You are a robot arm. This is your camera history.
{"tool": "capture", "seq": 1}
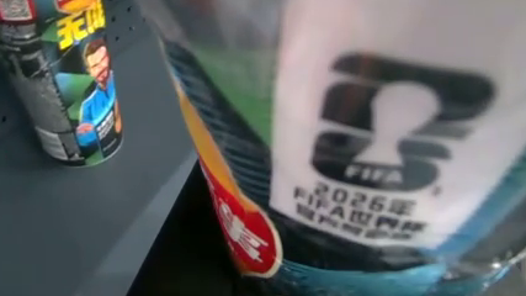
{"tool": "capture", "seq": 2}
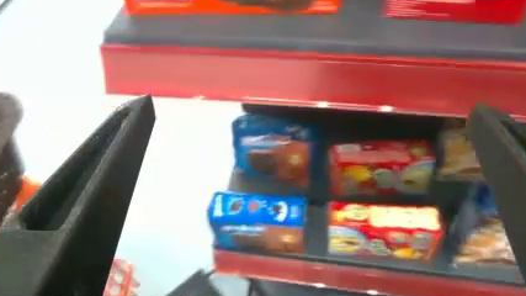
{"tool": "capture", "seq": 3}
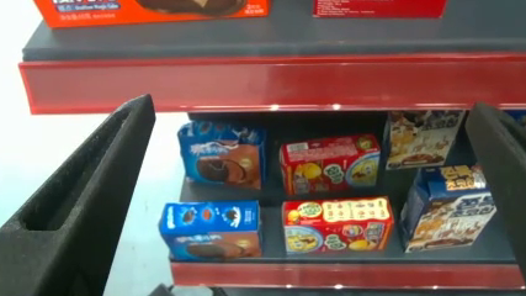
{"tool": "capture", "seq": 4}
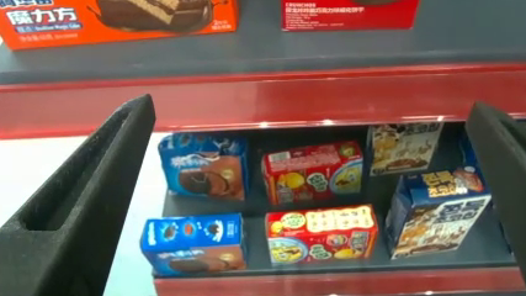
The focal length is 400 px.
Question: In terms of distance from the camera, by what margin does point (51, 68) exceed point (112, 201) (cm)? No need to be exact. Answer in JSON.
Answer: {"answer_cm": 19}

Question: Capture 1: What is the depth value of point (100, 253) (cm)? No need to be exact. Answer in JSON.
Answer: {"answer_cm": 32}

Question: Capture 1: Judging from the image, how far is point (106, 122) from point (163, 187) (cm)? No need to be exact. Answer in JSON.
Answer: {"answer_cm": 7}

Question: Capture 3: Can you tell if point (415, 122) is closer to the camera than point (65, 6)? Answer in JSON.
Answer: {"answer": false}

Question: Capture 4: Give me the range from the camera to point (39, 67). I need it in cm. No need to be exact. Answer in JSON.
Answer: {"answer_cm": 29}

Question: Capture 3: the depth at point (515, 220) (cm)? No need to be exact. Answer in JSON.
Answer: {"answer_cm": 10}

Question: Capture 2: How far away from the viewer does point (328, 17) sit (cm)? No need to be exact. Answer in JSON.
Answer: {"answer_cm": 30}

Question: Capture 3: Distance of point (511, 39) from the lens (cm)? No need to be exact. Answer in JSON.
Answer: {"answer_cm": 27}

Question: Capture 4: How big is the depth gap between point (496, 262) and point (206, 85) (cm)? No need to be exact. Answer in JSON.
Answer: {"answer_cm": 29}

